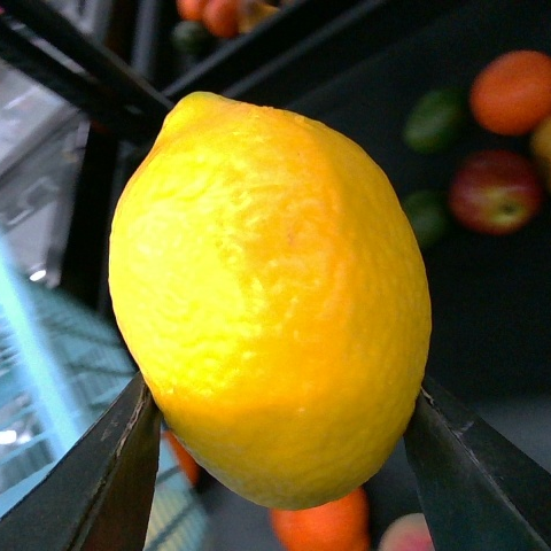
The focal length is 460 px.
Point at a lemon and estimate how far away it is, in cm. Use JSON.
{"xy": [271, 299], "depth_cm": 6.8}
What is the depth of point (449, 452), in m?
0.077
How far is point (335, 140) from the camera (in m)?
0.080
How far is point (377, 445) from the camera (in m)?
0.079
